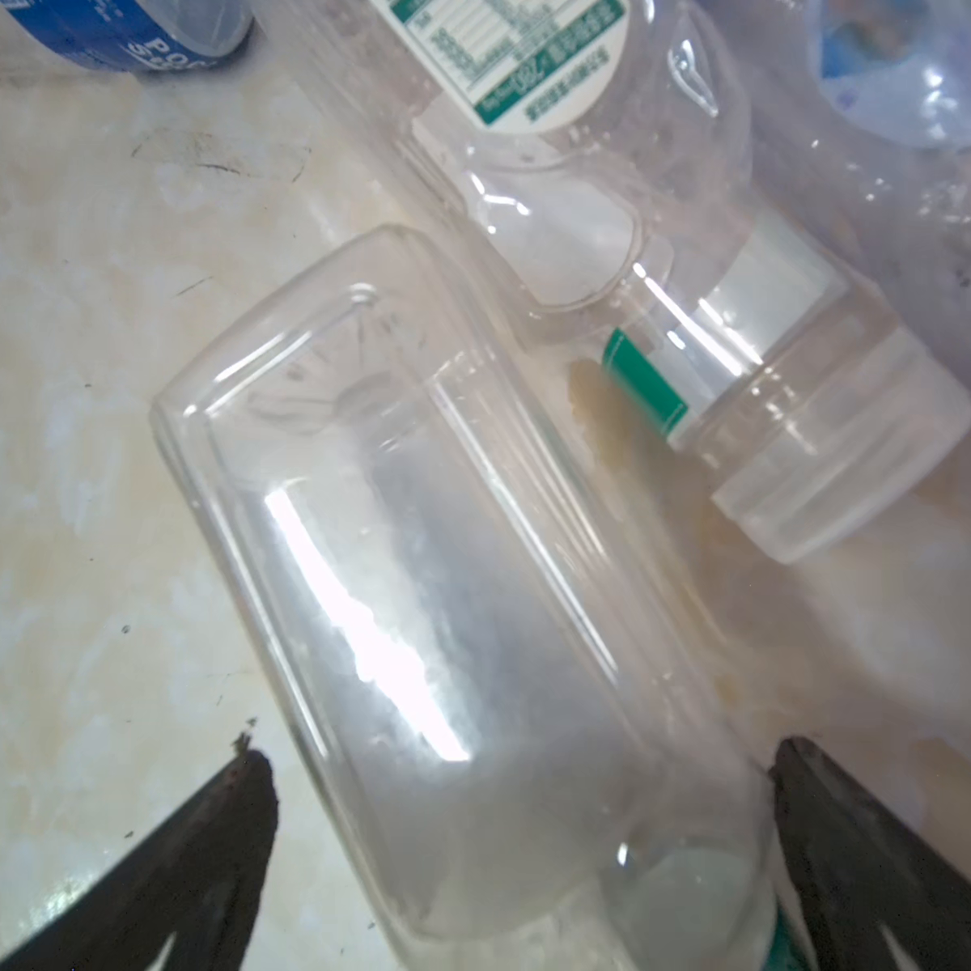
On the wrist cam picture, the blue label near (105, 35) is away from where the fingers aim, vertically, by 12.0 centimetres up.
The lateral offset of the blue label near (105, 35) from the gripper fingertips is 12.0 centimetres to the left.
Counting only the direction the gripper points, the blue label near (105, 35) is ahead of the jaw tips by 13.5 centimetres.
